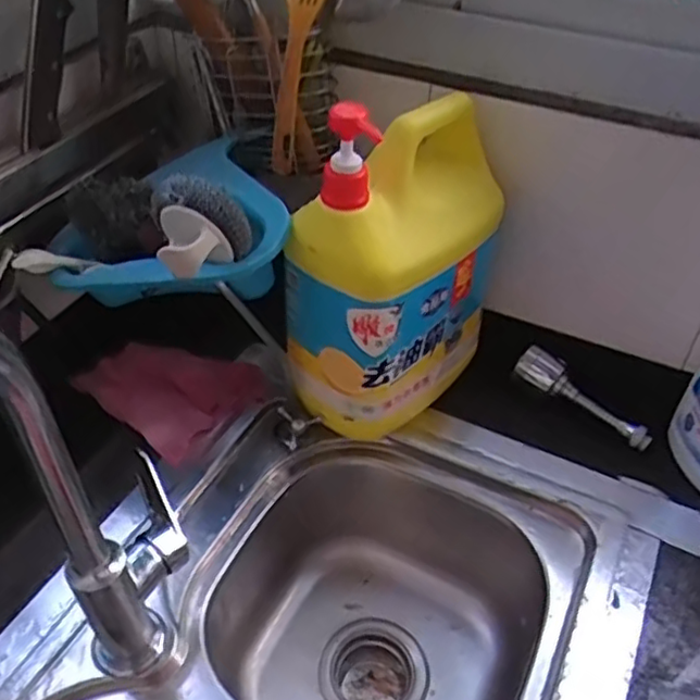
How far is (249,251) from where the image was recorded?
1.844ft

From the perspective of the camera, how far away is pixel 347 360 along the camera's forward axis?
0.622 metres

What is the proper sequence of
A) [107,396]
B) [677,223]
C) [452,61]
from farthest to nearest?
[107,396], [452,61], [677,223]

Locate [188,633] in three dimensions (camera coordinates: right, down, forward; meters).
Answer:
(-0.134, 0.235, 0.584)

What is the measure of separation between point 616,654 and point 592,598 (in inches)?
1.84

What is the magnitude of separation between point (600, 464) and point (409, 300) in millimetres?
276

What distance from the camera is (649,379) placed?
2.361 ft

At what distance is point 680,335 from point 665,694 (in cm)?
35.1

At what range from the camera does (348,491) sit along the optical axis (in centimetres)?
76.3

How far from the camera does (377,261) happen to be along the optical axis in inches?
22.27

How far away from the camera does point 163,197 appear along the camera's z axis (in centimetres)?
54.2

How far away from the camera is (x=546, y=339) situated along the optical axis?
753 millimetres

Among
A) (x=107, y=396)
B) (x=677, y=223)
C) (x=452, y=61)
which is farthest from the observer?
(x=107, y=396)

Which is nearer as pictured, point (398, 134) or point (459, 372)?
point (398, 134)

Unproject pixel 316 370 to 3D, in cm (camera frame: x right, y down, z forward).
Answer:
(-3.1, 1.9, 65.8)

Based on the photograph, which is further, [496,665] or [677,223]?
[496,665]

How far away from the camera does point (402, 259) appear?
0.573 m

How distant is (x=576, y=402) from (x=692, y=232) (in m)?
0.233

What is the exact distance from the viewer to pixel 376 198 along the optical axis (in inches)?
22.35

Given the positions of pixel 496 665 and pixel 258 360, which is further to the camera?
pixel 258 360

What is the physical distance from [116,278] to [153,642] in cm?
30.1

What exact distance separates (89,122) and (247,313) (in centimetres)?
26.2

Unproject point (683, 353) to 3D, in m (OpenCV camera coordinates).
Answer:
(0.355, 0.004, 0.749)
